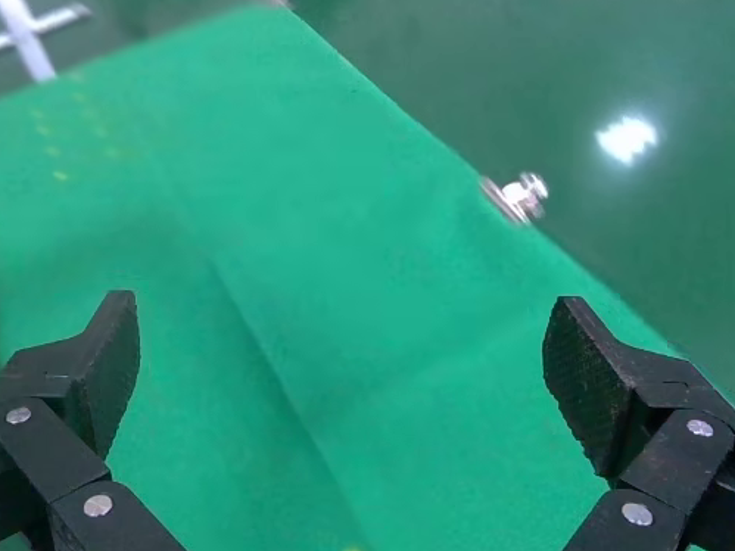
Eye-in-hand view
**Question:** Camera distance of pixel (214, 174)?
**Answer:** 84.3cm

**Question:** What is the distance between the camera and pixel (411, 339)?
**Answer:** 65.5cm

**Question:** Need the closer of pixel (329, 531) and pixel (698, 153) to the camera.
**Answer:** pixel (329, 531)

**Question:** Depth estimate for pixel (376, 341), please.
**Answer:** 65.9cm

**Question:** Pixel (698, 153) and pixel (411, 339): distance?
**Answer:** 38.8cm

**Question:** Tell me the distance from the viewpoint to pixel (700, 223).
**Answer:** 68.8cm

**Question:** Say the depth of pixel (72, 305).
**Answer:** 73.4cm

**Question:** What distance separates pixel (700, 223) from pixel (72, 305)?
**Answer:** 69.6cm

